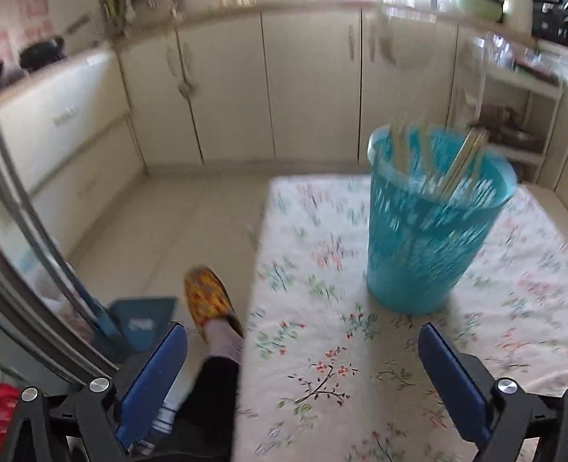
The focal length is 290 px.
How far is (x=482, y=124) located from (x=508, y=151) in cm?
15.2

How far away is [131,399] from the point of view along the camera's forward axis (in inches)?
2.47

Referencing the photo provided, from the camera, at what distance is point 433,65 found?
841 mm

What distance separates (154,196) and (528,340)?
4.714ft

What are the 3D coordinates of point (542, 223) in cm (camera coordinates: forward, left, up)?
(34.5, -44.2, 2.0)

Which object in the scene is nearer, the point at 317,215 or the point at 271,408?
the point at 271,408

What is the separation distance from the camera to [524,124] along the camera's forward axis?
0.77 metres

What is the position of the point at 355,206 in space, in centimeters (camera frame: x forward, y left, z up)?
(41.2, -10.5, 3.7)

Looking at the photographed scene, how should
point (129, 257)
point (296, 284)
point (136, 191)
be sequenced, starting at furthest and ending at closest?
1. point (136, 191)
2. point (129, 257)
3. point (296, 284)

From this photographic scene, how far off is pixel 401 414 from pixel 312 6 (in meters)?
1.14

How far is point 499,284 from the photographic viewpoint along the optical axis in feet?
0.92

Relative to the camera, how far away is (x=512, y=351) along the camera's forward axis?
0.697ft

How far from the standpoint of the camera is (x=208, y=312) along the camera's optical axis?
2.145ft

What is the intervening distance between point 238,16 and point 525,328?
1213 mm

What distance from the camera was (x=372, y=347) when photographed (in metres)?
0.25

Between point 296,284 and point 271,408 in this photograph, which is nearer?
point 271,408

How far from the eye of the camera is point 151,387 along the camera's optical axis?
7.5 cm

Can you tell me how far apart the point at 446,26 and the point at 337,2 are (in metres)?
0.41

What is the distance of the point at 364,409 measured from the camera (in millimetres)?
204

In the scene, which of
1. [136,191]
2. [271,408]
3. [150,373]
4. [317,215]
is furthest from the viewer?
[136,191]

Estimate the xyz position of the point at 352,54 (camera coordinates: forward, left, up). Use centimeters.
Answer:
(90.1, -24.1, 65.8)

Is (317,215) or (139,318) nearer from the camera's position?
(317,215)

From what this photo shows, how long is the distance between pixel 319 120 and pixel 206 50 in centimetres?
55.7
